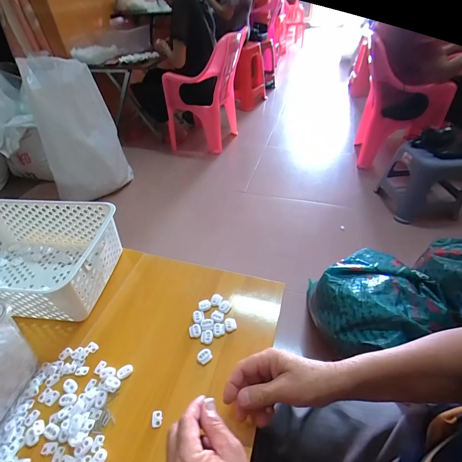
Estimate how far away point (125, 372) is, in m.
0.415
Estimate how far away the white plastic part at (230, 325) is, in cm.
46.2
